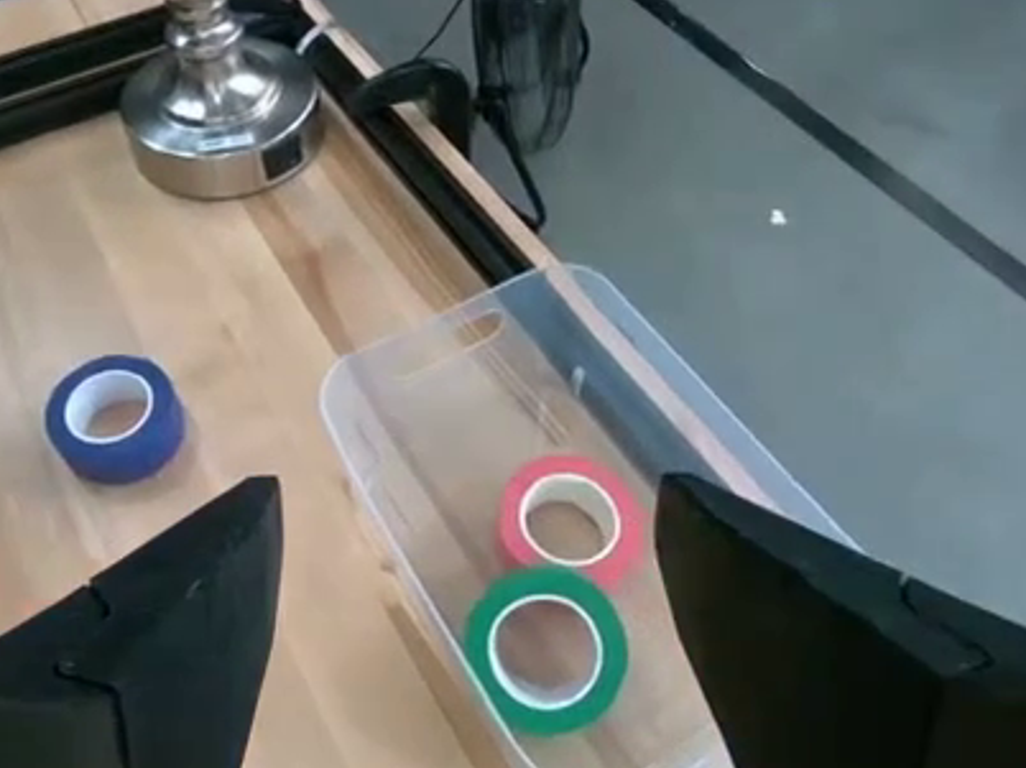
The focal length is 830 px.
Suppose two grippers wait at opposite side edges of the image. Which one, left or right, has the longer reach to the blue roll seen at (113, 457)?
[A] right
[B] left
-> [A]
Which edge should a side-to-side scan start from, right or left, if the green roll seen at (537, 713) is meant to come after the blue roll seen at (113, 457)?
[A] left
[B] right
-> [A]
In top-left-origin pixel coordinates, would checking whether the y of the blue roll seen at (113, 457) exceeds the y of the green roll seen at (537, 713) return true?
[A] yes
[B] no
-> [B]
